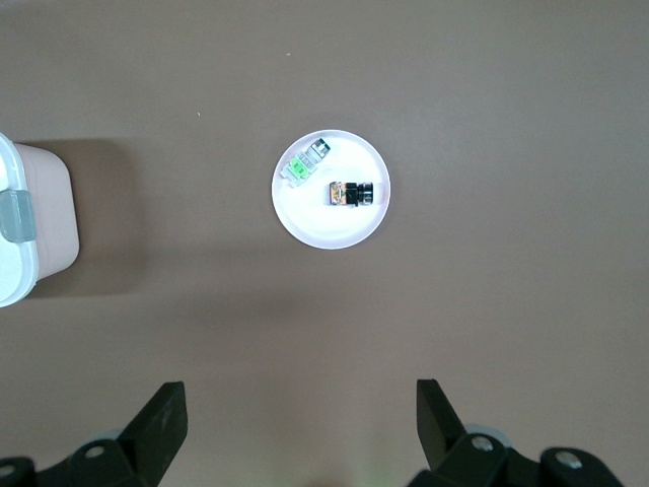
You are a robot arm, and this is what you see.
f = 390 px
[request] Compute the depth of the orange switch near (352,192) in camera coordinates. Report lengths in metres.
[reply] Approx. 0.612 m
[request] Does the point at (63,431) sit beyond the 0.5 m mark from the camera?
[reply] Yes
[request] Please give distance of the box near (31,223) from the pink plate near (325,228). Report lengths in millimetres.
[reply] Approx. 400 mm
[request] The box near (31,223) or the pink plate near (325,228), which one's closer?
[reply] The box
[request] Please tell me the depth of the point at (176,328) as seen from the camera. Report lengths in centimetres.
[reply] Approx. 66.6 cm
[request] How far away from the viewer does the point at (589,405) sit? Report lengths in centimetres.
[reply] Approx. 67.0 cm
